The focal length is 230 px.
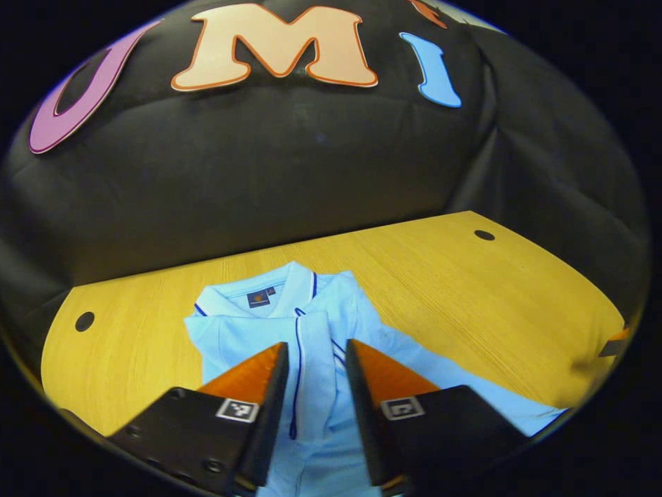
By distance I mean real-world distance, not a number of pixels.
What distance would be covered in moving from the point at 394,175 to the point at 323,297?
1.004 ft

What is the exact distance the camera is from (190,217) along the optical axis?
0.32 m

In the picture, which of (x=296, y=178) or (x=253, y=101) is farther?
(x=296, y=178)

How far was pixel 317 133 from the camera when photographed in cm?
32.1

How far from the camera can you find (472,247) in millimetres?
397

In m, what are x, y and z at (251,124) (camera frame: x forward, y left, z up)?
(0.276, 0.115, 0.215)

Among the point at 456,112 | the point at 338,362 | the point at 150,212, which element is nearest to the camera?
the point at 338,362

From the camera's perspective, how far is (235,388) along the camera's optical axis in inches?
3.11

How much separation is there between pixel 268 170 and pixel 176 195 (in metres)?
0.16

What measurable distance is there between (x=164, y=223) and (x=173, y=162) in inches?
4.62

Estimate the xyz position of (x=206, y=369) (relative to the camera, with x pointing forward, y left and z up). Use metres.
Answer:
(0.183, 0.134, -0.149)

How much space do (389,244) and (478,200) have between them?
36.1cm

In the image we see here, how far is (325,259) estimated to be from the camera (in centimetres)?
38.4

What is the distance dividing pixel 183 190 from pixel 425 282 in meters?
0.41

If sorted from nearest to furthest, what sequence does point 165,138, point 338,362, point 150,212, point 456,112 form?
point 338,362 → point 165,138 → point 150,212 → point 456,112

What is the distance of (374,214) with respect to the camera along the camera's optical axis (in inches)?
18.12

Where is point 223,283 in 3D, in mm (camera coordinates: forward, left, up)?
(322, 170, -63)

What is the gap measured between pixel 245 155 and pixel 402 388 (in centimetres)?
36.2

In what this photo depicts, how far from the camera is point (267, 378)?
0.309ft

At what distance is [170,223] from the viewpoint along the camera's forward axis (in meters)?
0.30

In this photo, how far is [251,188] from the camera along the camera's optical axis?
0.33m

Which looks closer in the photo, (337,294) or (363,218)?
(337,294)

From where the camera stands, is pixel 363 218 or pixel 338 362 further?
pixel 363 218
